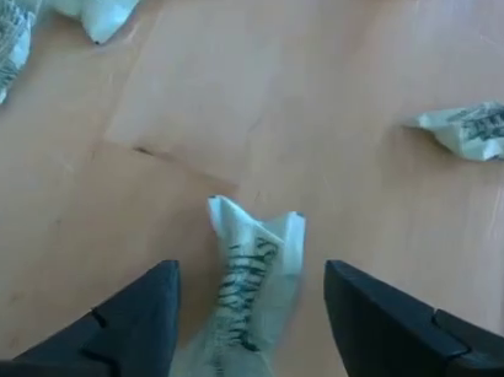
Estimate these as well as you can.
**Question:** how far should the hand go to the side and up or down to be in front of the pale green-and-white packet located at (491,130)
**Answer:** Adjust 76 mm to the right and 36 mm up.

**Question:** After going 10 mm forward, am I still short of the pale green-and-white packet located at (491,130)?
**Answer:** Yep.

